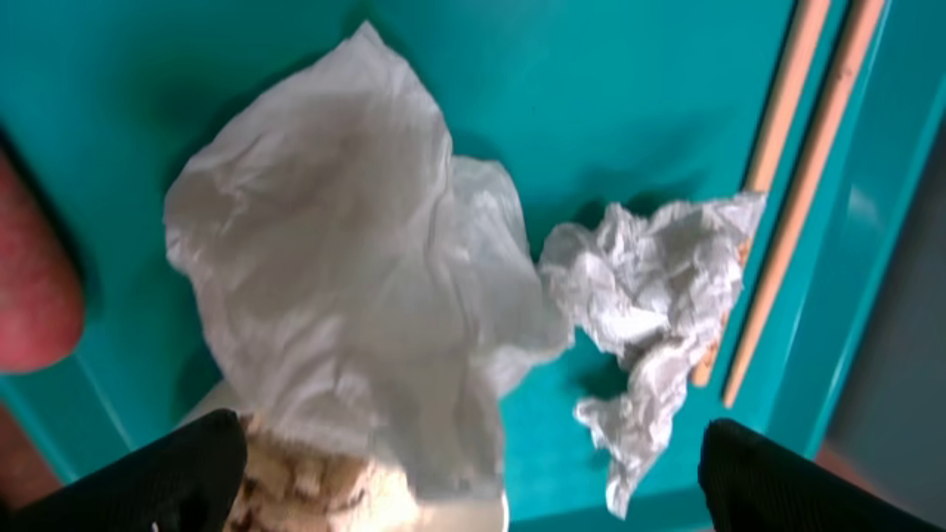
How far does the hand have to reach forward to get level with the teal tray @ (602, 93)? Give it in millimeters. 81 millimeters
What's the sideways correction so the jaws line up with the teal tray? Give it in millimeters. Right by 39 millimeters
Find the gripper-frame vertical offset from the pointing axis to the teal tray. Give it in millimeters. Up by 56 millimeters
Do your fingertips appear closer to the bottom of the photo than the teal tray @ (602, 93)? Yes
